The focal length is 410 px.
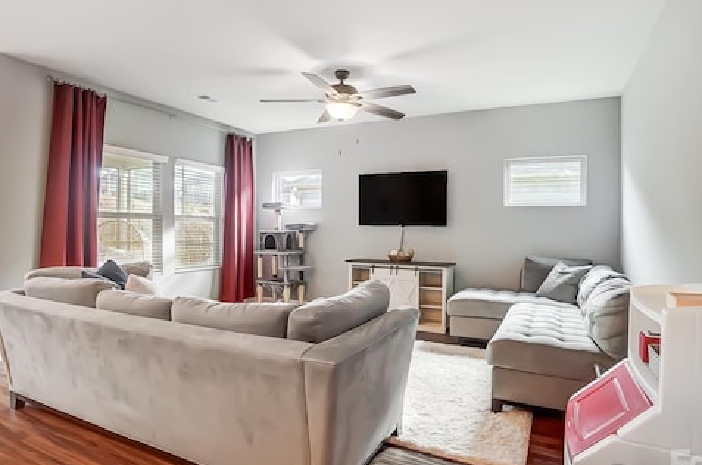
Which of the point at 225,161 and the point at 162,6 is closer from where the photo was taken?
the point at 162,6

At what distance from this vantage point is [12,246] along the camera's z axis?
141 inches

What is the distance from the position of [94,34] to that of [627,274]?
4.93 metres

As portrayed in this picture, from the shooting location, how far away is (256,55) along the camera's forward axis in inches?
133

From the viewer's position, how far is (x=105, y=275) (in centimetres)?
327

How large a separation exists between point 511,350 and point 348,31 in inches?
97.1

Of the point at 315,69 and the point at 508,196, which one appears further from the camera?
the point at 508,196

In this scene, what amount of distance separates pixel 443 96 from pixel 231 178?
322 centimetres

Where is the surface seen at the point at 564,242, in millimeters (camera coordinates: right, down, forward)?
(2416, 104, 4666)

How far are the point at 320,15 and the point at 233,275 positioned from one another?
4.09m

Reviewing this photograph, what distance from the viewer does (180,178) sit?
5354 mm

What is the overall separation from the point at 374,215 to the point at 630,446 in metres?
4.39

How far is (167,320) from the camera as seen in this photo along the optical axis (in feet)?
6.81

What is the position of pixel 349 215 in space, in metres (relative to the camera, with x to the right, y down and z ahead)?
(-0.02, -0.25, 5.87)

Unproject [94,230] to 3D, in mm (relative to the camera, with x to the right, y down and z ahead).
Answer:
(-2576, -26, 4163)

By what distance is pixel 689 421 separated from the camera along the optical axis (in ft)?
4.23

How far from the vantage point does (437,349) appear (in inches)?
161

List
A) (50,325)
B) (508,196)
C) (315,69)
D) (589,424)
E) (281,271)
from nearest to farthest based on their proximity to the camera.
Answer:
(589,424) → (50,325) → (315,69) → (508,196) → (281,271)

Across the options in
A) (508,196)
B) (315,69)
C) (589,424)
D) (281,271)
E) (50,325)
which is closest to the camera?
(589,424)

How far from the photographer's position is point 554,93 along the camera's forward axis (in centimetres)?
435

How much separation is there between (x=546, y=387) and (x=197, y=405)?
2061 millimetres

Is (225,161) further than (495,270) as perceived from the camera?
Yes

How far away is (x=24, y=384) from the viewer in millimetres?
2658
